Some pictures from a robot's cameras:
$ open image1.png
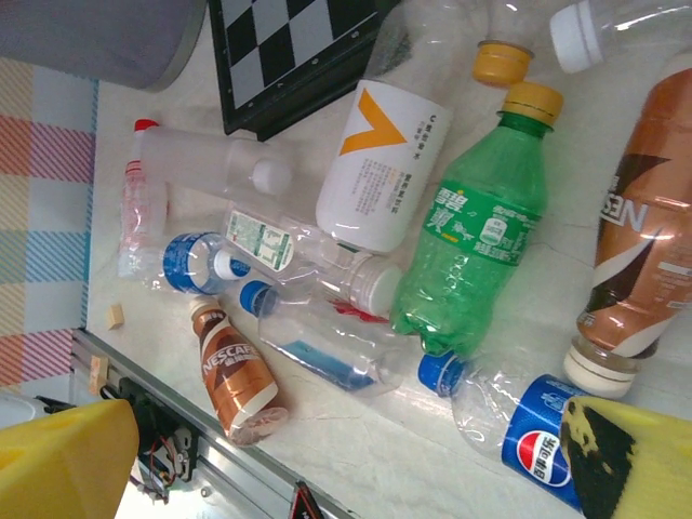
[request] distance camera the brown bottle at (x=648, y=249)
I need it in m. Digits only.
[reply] 0.183
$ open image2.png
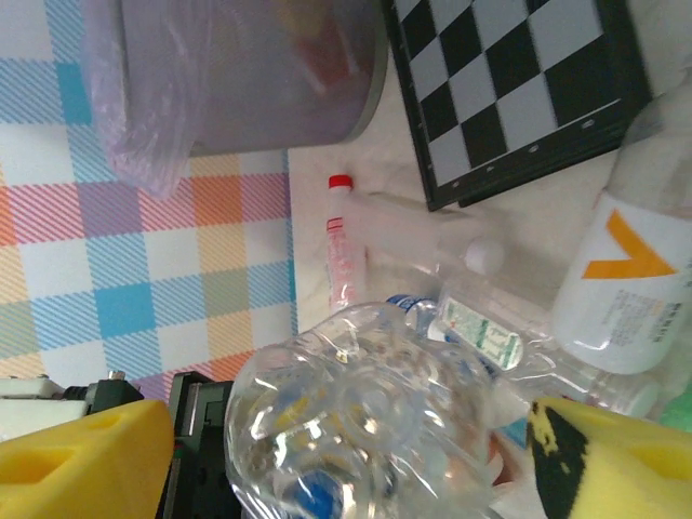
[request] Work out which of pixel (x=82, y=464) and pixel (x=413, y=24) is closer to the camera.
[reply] pixel (x=82, y=464)
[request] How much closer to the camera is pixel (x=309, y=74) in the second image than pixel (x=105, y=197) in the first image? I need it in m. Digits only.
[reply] 0.231
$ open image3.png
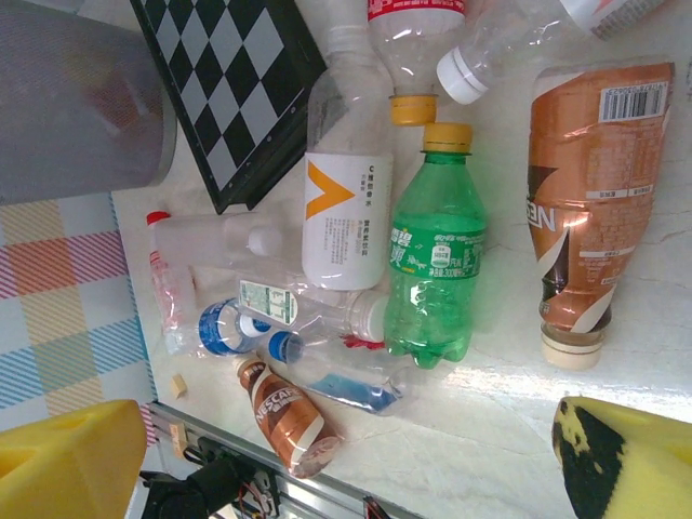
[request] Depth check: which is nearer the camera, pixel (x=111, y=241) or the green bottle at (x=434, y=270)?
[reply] green bottle at (x=434, y=270)
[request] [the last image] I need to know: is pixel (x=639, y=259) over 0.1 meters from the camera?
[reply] yes
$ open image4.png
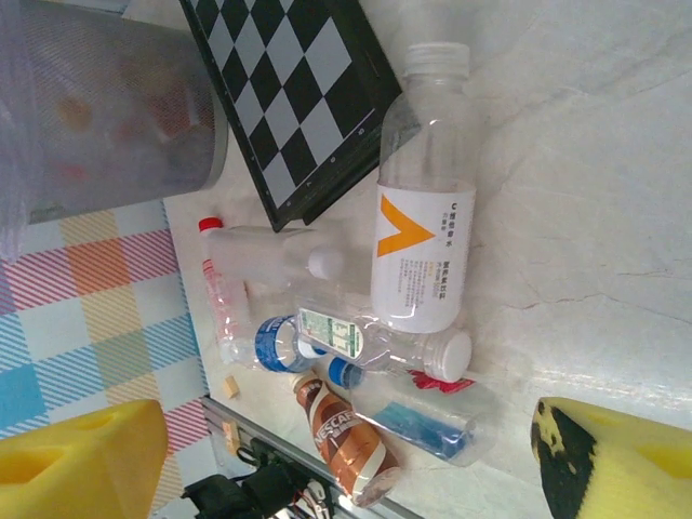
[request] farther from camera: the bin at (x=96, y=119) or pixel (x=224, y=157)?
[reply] pixel (x=224, y=157)
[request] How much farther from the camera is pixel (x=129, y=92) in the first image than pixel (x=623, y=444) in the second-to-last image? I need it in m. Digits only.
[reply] 0.540
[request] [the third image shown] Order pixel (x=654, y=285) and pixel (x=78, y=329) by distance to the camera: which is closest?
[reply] pixel (x=654, y=285)
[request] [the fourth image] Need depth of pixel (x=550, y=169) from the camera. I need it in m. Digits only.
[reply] 0.259
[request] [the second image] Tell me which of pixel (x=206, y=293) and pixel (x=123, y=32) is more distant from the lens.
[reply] pixel (x=206, y=293)
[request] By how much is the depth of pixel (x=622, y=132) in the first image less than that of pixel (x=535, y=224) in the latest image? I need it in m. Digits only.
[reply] 0.041
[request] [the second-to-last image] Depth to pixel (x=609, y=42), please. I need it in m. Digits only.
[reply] 0.226
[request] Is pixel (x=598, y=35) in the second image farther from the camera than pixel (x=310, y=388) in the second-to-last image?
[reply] no
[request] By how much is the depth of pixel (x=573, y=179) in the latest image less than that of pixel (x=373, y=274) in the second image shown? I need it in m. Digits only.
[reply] 0.321
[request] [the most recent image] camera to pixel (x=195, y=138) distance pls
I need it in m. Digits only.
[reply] 0.512
